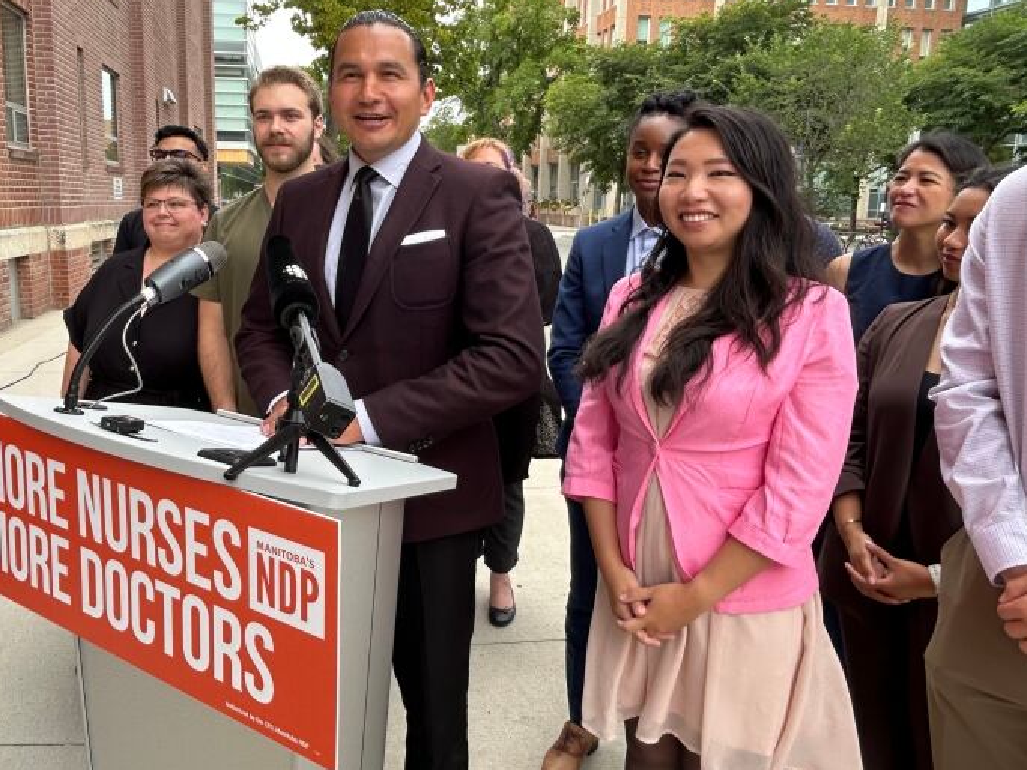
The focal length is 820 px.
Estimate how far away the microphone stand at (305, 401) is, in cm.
145.3
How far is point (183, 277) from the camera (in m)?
1.832
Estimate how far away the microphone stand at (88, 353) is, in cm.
176.7
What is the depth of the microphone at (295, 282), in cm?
149.1
